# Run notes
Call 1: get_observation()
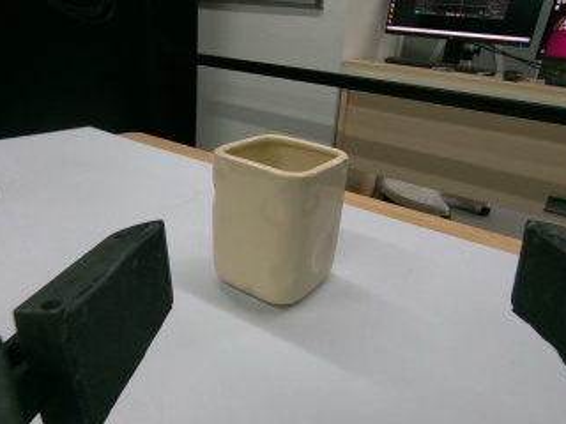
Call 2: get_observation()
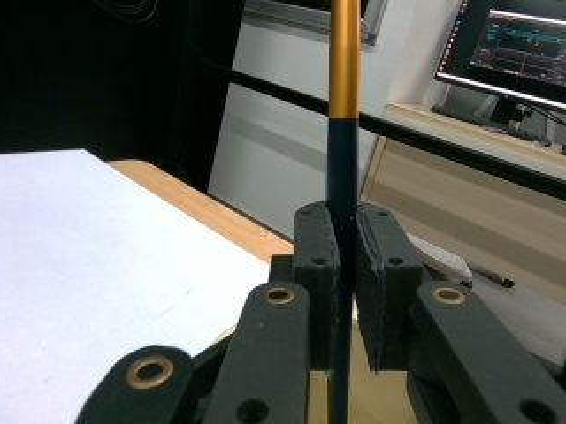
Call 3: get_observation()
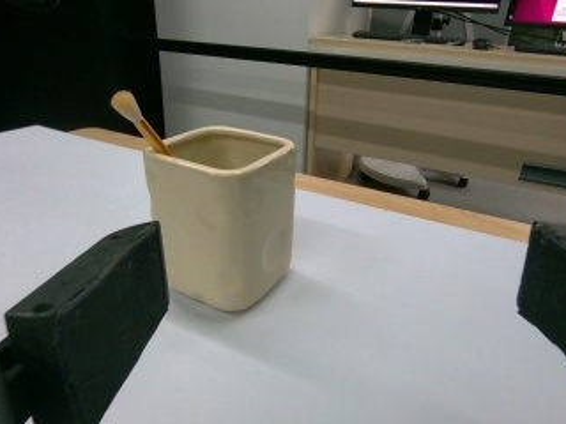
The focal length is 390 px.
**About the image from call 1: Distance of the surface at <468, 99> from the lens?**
3 ft

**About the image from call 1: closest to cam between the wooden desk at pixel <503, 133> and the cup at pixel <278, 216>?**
the cup

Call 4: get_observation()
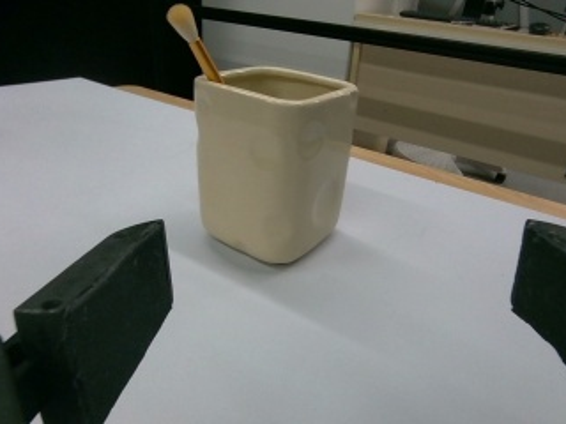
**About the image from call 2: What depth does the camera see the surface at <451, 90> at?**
6 ft

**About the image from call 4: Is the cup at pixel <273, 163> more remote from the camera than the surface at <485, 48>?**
no

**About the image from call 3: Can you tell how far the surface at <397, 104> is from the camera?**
4 ft

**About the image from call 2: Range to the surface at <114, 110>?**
4 ft

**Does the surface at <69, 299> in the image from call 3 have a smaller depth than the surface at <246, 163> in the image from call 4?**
yes

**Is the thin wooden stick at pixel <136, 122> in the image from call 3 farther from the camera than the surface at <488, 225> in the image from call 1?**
no

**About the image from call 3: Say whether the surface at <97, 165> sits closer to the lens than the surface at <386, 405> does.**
no

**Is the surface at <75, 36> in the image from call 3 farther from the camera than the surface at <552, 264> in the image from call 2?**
yes

